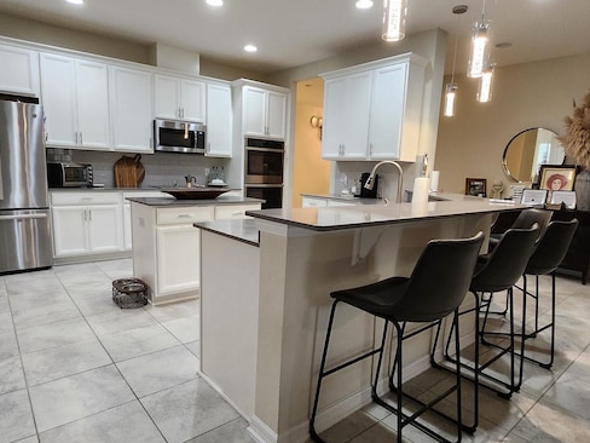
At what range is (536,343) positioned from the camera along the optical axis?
280 cm

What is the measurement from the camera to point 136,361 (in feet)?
7.68

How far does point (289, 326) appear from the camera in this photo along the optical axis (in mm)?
1544

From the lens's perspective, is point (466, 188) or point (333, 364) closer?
point (333, 364)

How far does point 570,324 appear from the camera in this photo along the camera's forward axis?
3183 mm

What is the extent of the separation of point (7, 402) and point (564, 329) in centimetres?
394

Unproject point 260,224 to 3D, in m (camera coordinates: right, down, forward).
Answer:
(-0.14, 0.02, 1.55)

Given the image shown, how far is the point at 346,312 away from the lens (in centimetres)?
179

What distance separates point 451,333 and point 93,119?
4.63 metres

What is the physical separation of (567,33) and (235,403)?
485 centimetres

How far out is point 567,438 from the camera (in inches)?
69.4

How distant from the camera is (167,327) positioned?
113 inches

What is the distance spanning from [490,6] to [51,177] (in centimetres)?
503

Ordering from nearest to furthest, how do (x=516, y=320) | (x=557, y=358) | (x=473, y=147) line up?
(x=557, y=358) < (x=516, y=320) < (x=473, y=147)

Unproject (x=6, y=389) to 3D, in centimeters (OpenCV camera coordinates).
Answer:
(-158, 92, 201)

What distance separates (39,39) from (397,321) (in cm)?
531

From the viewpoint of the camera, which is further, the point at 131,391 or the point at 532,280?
the point at 532,280

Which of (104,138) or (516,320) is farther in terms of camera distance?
(104,138)

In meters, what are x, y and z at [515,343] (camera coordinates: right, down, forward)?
(1.70, 0.94, 2.81)

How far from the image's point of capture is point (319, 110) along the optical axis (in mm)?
8014

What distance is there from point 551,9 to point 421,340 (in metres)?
3.33

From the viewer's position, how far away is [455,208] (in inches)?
81.0

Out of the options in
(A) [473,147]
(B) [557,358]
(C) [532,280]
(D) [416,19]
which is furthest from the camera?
(A) [473,147]
